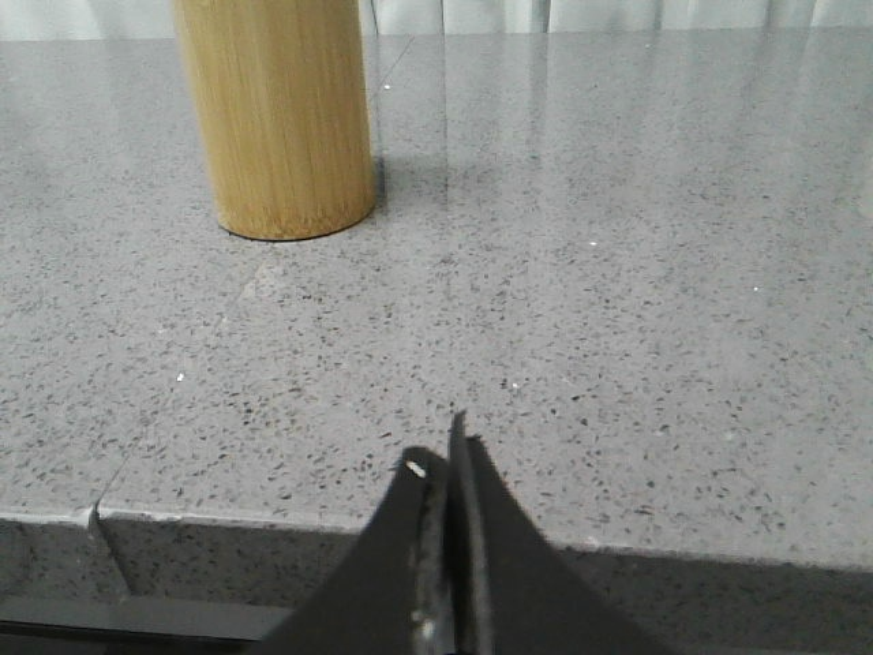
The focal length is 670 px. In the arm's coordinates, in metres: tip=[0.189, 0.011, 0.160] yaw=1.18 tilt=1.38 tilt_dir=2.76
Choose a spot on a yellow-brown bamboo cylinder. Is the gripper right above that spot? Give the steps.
Yellow-brown bamboo cylinder: pixel (274, 67)
Spot straight below the gripper: below the image
Error right in the image ≈ -0.065 m
Error up in the image ≈ 0.205 m
Image right, in the arm's axes = (cos(yaw), sin(yaw)) = (cos(1.18), sin(1.18)) = (0.381, 0.925)
Image up, in the arm's axes = (-sin(yaw), cos(yaw)) = (-0.925, 0.381)
Move = error right · image right + error up · image up = -0.065 · (0.381, 0.925) + 0.205 · (-0.925, 0.381) = (-0.214, 0.018) m
Goal = tip + move = (0.189, 0.011) + (-0.214, 0.018) = (-0.025, 0.029) m
Distance to move = √((-0.214)² + 0.018²) = 0.215 m
Lined up (within 0.02 m)? 0.215 ≥ 0.02, so no
